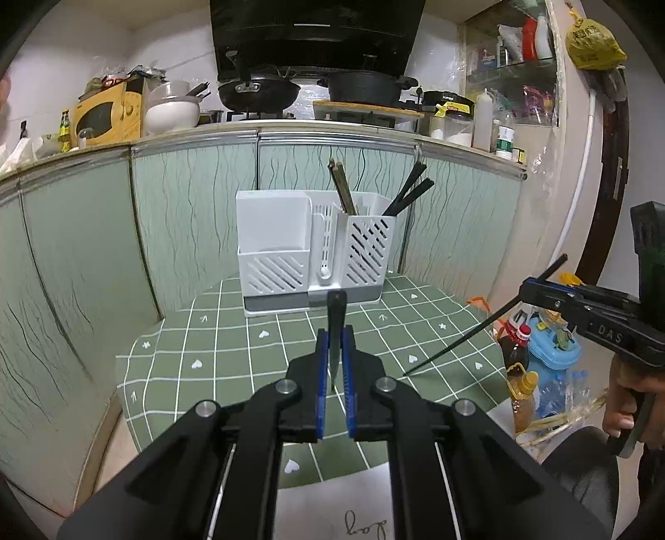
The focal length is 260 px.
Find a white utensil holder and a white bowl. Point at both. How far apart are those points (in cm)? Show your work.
White utensil holder: at (315, 250), depth ≈ 37.7 cm
White bowl: at (174, 115), depth ≈ 53.8 cm
Offset in the image plane ≈ 62.2 cm
Depth offset = 53.8 - 37.7 = 16.1 cm
Distance = sqrt(offset in the image plane^2 + depth offset^2) = sqrt(62.2^2 + 16.1^2) = 64.2 cm
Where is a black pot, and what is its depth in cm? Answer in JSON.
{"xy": [347, 87], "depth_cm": 74.5}
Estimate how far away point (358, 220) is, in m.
0.37
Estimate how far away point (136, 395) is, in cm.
22.6
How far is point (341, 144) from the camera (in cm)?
63.3
